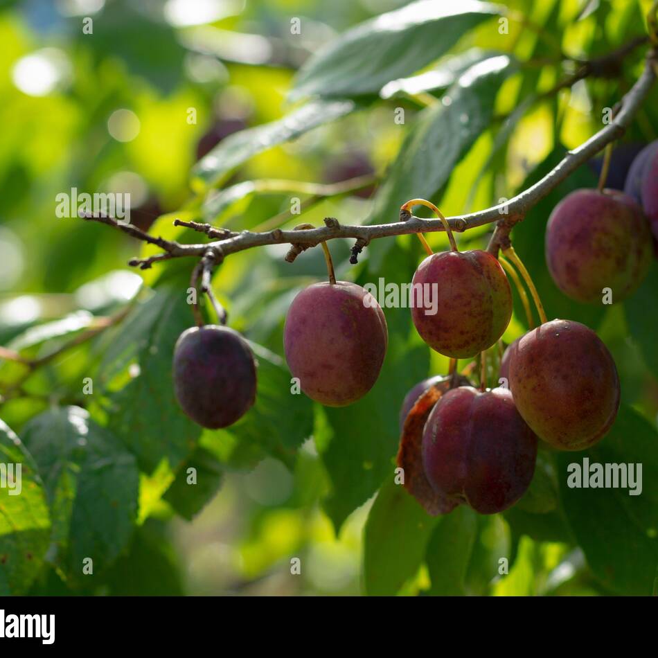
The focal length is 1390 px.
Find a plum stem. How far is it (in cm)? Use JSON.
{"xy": [527, 280], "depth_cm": 42.8}
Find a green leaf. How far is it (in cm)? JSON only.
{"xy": [439, 141], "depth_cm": 50.1}
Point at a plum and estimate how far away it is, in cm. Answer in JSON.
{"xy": [565, 384], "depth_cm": 40.0}
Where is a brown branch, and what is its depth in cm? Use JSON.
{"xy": [419, 223], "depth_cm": 38.3}
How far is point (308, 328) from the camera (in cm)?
40.4
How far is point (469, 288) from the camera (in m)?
0.395
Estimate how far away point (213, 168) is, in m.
0.561
